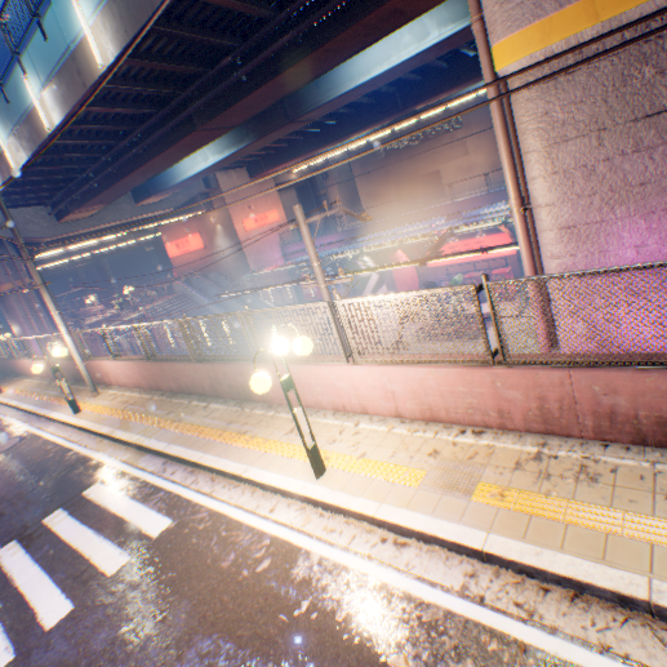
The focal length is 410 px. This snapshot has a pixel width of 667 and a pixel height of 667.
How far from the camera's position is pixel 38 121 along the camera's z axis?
49.4ft

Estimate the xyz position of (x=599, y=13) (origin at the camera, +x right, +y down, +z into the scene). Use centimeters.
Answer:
(312, -376, 461)

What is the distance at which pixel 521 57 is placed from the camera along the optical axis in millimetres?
5227

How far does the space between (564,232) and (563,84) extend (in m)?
1.95

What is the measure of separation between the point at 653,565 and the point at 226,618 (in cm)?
434

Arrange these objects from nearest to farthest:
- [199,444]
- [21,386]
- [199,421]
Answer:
1. [199,444]
2. [199,421]
3. [21,386]

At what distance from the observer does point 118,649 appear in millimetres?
4993

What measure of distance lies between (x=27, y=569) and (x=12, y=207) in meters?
26.0

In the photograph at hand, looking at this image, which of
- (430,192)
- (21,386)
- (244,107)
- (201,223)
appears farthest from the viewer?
(430,192)

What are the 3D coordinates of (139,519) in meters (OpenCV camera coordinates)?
(-3.30, 3.13, 7.24)

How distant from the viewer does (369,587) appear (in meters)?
4.71

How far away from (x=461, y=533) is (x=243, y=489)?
376 cm

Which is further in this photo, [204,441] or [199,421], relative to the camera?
[199,421]

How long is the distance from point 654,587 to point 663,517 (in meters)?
0.80

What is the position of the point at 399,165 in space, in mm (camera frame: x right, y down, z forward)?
(8299, -21300, 50793)

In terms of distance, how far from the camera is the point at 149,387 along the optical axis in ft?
42.9

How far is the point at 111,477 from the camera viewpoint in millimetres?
8960

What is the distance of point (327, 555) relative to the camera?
529cm

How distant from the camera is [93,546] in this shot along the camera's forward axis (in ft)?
22.8

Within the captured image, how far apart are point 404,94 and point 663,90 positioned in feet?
81.8

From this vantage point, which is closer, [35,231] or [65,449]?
[65,449]

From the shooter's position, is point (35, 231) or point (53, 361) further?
point (35, 231)

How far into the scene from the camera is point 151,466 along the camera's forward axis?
29.1 feet
